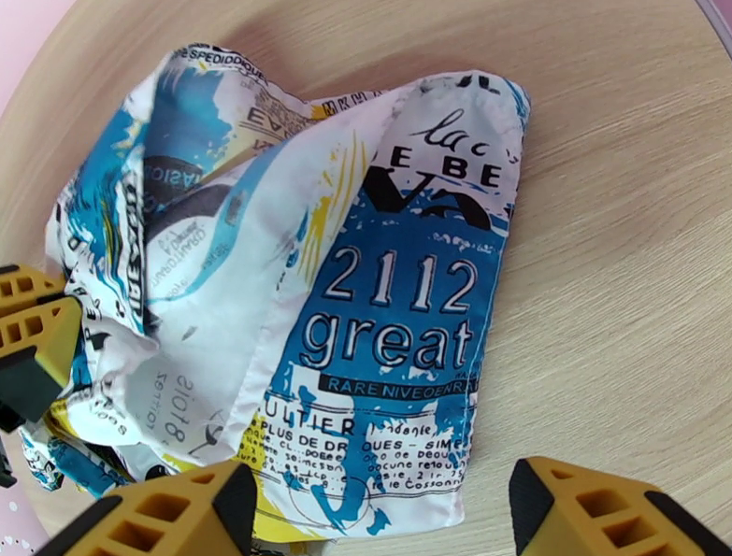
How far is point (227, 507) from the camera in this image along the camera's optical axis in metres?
0.072

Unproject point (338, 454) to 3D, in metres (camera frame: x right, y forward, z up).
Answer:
(-0.010, 0.134, -0.065)

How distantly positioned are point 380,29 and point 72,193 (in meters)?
0.162

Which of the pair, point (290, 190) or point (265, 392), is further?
point (265, 392)

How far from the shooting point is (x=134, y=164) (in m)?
0.120

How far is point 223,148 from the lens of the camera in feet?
0.436

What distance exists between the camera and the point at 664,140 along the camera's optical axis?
129 millimetres

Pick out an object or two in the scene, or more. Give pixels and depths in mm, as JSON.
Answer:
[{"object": "printed cloth", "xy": [384, 303], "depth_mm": 135}]

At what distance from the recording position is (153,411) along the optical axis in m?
0.143

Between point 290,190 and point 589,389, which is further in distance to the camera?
point 589,389

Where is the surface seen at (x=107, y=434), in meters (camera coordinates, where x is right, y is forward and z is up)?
(-0.127, 0.147, -0.075)

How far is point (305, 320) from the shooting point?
0.456ft

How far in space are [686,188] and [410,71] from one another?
0.140 metres

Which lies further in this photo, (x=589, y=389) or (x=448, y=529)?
(x=448, y=529)

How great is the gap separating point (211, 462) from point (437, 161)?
0.494 feet

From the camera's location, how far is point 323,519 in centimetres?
13.3

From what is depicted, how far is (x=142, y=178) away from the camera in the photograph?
123 millimetres

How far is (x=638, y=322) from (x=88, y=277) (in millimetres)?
240
